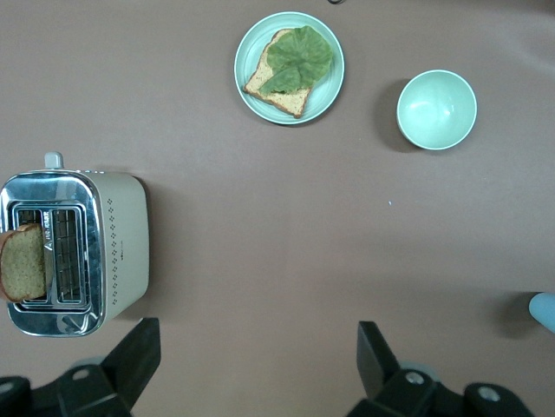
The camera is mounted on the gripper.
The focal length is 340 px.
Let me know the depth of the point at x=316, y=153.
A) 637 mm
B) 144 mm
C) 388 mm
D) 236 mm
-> A
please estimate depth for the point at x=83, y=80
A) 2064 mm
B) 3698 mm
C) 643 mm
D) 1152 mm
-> C
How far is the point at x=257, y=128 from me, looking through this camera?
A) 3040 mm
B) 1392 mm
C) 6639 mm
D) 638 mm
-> D
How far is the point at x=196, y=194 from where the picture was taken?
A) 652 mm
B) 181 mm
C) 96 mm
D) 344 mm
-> A
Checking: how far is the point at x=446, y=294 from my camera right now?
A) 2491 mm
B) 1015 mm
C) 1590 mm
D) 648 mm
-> D
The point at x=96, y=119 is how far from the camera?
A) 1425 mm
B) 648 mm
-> B
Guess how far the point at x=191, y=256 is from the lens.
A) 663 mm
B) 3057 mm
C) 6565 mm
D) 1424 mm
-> A
